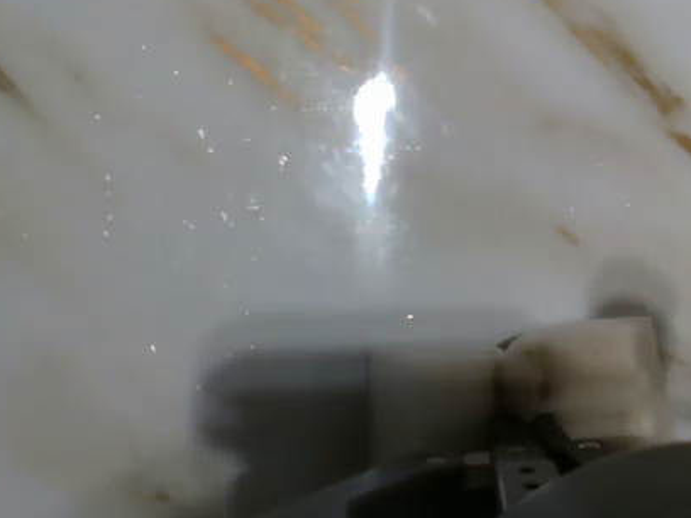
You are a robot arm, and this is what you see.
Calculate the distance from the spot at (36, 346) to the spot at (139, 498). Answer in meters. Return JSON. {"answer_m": 0.051}
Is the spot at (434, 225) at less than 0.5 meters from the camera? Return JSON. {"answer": true}
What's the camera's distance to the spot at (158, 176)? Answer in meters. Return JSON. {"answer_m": 0.221}
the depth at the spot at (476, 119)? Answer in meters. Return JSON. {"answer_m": 0.225}
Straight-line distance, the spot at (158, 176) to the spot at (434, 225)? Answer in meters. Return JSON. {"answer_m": 0.080}
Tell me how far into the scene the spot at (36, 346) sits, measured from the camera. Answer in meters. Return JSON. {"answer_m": 0.219}
